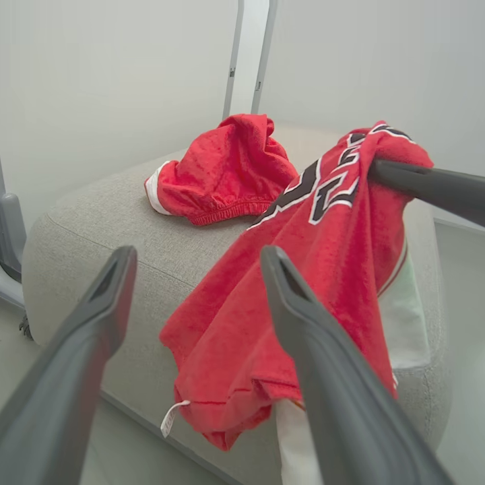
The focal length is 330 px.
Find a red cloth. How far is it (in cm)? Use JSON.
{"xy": [198, 190], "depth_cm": 38.6}
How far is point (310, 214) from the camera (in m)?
0.181
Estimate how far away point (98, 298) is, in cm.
8.1
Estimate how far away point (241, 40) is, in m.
1.372
